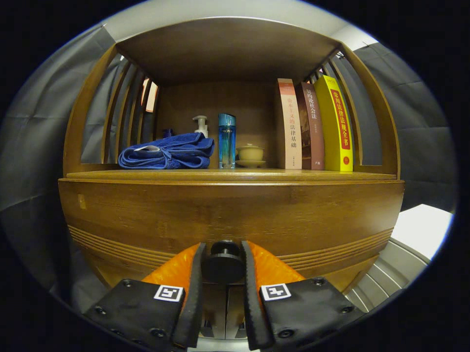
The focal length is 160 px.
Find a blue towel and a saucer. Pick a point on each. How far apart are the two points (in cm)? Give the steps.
Blue towel: pixel (184, 150), depth ≈ 26.8 cm
Saucer: pixel (247, 163), depth ≈ 44.0 cm
Offset in the image plane ≈ 13.6 cm
Depth offset = 44.0 − 26.8 = 17.2 cm
Total distance = √(offset in the image plane² + depth offset²) = √(13.6² + 17.2²) = 21.9 cm
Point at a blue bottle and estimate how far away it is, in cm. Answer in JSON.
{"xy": [225, 119], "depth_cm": 43.7}
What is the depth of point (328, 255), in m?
0.145
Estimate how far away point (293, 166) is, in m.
0.337
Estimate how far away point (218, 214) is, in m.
0.146
